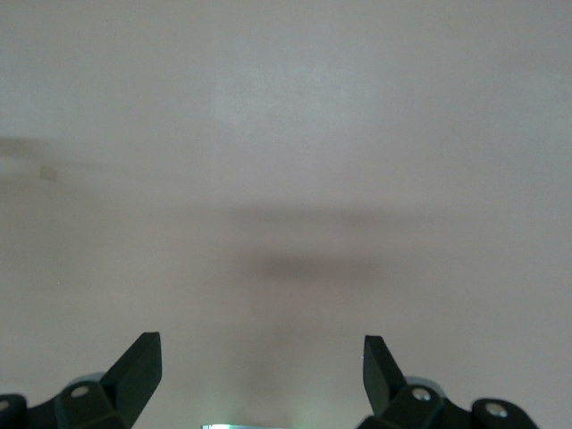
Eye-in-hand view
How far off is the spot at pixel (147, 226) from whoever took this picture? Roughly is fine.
23 inches
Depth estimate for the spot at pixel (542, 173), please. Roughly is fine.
21 inches
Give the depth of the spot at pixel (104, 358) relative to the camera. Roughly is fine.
25 inches
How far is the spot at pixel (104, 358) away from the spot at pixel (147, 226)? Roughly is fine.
11 inches
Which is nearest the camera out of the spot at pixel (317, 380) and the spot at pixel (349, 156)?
The spot at pixel (349, 156)
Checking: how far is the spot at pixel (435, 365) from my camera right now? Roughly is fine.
24 inches
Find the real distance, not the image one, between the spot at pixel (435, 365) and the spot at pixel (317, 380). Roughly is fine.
8 inches
